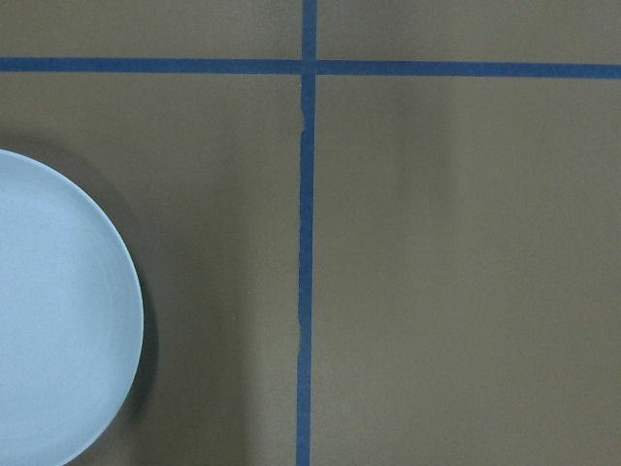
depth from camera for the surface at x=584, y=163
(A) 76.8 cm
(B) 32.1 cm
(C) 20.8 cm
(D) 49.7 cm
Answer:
(B) 32.1 cm
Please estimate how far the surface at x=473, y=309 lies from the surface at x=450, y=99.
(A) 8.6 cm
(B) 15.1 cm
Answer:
(B) 15.1 cm
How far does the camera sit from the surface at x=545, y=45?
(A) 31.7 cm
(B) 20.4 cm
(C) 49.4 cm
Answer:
(A) 31.7 cm
